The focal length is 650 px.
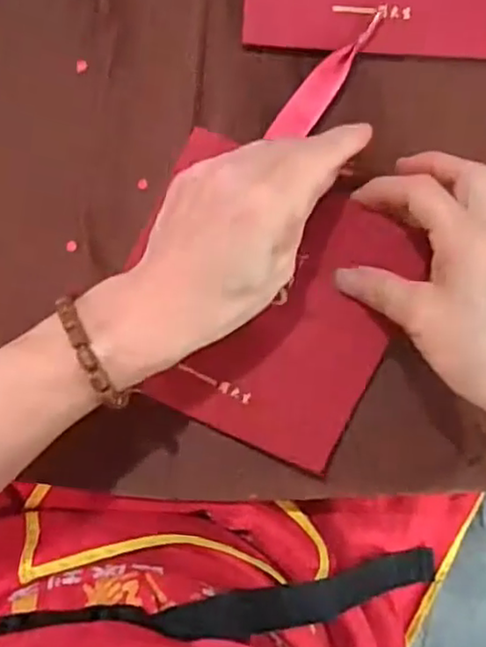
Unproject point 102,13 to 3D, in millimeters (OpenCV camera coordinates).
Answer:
(-75, -165, 337)

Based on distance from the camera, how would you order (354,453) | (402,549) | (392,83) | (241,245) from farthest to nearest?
(354,453)
(402,549)
(392,83)
(241,245)

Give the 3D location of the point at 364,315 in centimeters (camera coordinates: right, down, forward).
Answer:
(6.3, -0.4, 33.7)

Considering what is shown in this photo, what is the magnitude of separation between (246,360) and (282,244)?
3.50 inches

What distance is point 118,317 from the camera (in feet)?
0.921

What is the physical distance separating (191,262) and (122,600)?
0.200 metres

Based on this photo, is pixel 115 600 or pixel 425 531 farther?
pixel 425 531

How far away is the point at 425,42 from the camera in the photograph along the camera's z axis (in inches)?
13.29

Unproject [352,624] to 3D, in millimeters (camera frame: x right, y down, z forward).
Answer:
(72, 198, 441)

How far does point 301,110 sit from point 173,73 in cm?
7.2

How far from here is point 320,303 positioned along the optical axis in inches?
13.37

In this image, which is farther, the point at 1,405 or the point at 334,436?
the point at 334,436

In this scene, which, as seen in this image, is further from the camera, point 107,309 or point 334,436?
point 334,436

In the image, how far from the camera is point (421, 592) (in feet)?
1.715

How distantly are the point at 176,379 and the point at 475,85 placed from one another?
226 millimetres

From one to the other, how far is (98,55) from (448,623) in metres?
0.870

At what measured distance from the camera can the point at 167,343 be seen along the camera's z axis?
27.5 cm

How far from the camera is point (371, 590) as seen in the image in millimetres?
463

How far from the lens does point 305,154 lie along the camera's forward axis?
10.84 inches

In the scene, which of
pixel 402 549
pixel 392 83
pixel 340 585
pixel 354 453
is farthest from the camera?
pixel 354 453

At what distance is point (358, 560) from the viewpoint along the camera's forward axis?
1.552 ft

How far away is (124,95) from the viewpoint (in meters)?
0.344

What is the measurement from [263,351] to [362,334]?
0.173 ft
